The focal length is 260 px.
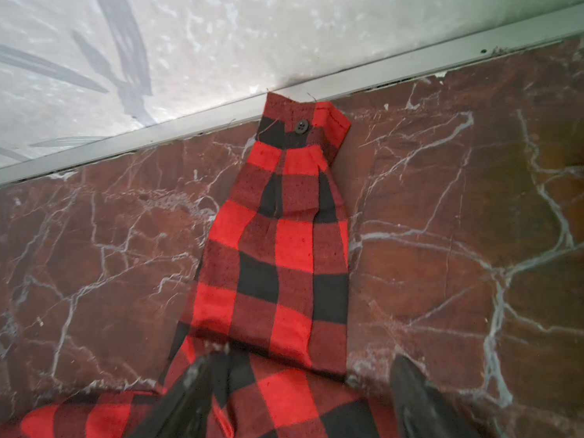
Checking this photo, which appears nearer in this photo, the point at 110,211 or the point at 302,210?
the point at 302,210

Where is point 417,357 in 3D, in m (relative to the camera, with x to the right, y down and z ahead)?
(0.091, 0.094, 0.190)

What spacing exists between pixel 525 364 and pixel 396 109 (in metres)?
0.190

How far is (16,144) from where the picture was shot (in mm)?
329

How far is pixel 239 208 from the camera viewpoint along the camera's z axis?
0.234 meters

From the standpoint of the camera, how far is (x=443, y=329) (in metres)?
0.187

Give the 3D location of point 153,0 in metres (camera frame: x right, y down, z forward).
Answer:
(-0.091, -0.135, 0.176)

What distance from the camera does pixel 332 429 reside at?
0.189m

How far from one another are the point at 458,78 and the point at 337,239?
0.492 ft

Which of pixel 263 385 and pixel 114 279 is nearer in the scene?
pixel 263 385

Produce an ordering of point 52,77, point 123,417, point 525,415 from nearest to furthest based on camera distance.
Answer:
point 525,415 < point 52,77 < point 123,417

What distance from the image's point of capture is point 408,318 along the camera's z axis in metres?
0.194

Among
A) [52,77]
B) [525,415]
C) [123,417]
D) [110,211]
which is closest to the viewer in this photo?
[525,415]

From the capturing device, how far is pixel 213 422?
215mm

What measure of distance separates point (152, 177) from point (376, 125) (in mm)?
224

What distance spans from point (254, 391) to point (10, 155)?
0.418 meters

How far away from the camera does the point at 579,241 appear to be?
168mm

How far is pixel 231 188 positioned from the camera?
0.814 feet

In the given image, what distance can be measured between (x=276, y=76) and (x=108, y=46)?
13.4 cm

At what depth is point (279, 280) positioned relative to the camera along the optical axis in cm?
22.1

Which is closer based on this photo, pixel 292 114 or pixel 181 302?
pixel 292 114

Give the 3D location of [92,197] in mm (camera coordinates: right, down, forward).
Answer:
(-221, -23, 299)

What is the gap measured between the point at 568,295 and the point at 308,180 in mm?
188
